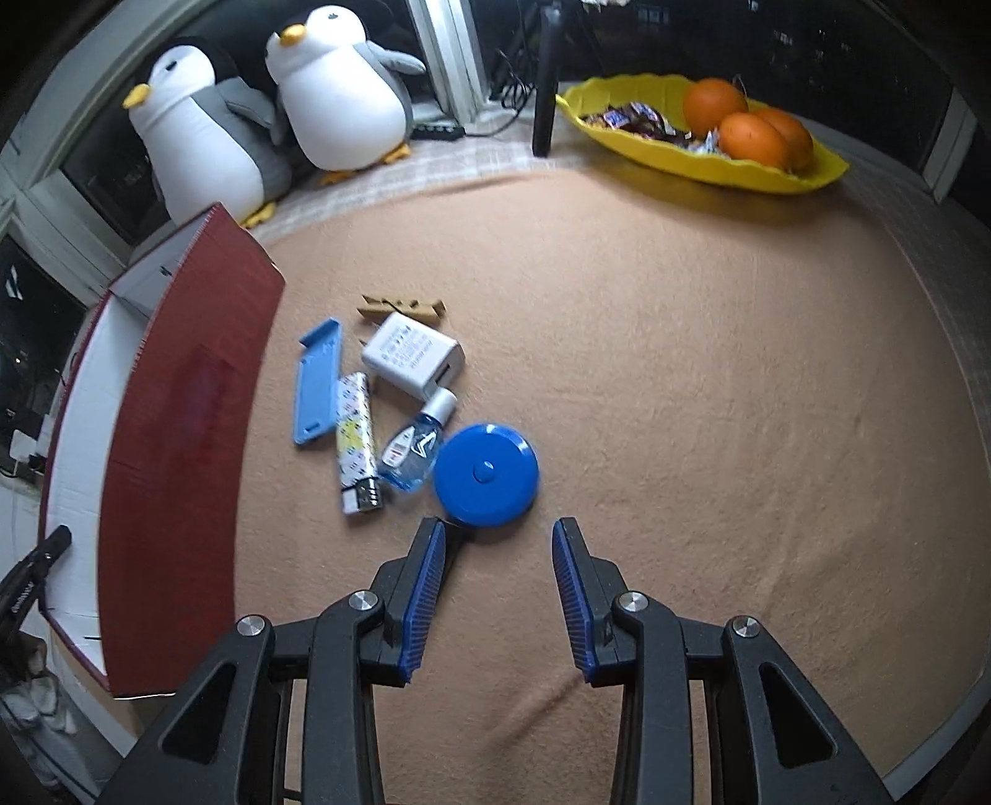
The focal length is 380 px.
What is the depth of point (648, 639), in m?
0.06
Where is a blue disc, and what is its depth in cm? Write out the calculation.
Position in the image: (487, 474)
Opposite edges: (434, 475), (539, 475)
Size in pixels = 539 − 434 = 105 px
Real size ≈ 4.9 cm
Distance = focal length × real size ÷ size in pixels = 380 × 4.9 ÷ 105 = 17.7 cm
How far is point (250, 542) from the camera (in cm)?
19.6
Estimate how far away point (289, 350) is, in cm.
24.3
